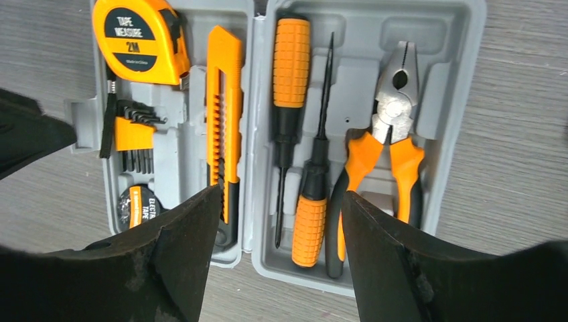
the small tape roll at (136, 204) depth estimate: 0.239 metres
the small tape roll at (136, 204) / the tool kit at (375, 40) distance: 0.219 metres
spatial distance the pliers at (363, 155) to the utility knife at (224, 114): 0.099 metres
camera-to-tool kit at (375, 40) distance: 0.178 metres
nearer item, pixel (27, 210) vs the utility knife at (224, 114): the utility knife at (224, 114)
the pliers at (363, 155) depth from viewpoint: 0.181 metres
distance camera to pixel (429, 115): 0.174 metres
